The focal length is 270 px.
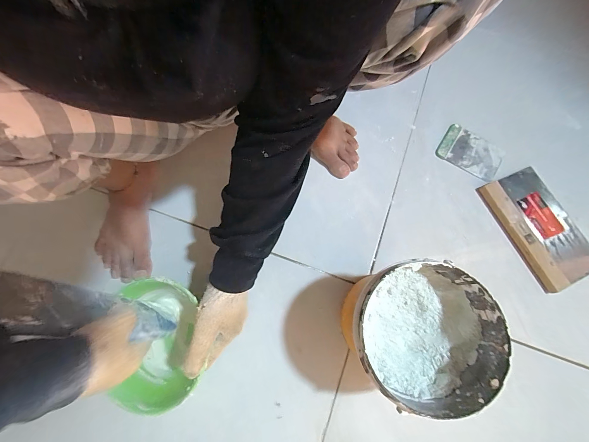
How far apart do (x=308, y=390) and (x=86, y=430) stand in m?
0.338

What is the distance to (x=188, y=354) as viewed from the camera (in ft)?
1.058

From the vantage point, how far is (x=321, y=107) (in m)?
0.252

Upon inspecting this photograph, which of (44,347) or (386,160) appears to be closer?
(44,347)

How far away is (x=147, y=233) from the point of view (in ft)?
1.491

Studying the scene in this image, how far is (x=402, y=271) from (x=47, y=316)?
385 mm

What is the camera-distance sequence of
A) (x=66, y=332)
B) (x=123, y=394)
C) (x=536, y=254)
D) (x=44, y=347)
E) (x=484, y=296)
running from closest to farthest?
(x=44, y=347) < (x=66, y=332) < (x=484, y=296) < (x=123, y=394) < (x=536, y=254)

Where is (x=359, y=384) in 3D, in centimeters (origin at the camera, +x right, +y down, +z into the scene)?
(9.7, 24.3, 39.6)

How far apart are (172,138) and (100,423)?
17.29 inches

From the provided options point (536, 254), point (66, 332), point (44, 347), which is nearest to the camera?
point (44, 347)

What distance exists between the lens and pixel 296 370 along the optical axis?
1.366 feet

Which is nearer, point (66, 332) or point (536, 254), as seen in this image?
point (66, 332)

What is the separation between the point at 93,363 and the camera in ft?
0.821

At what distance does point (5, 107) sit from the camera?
0.163 meters

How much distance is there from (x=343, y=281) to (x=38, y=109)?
1.358ft

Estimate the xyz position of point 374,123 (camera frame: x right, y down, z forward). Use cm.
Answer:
(16.2, -19.7, 54.1)

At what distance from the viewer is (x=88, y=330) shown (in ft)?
0.892

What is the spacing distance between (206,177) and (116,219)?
6.44 inches

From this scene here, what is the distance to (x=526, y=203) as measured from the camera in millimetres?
480

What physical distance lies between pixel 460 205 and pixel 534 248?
0.130 metres

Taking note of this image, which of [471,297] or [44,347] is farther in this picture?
[471,297]

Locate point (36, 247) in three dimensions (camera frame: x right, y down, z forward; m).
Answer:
(-0.459, 0.046, 0.474)

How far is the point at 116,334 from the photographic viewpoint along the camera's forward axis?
0.929ft
